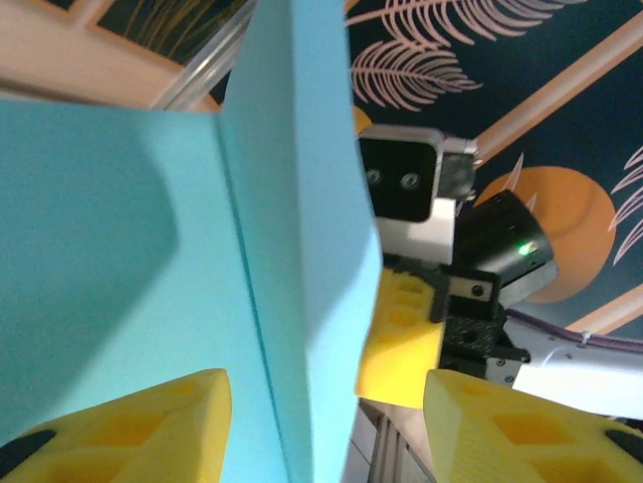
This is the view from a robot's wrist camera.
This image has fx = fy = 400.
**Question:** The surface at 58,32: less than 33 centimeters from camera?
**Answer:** no

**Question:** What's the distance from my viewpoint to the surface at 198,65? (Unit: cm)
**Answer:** around 73.1 centimeters

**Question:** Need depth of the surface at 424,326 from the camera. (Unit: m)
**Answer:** around 0.146 meters

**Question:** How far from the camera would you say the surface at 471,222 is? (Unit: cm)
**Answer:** around 26.4 centimeters

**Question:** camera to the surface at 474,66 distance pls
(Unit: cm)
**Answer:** around 64.1 centimeters

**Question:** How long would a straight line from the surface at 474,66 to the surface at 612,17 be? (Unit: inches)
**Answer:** around 7.5 inches

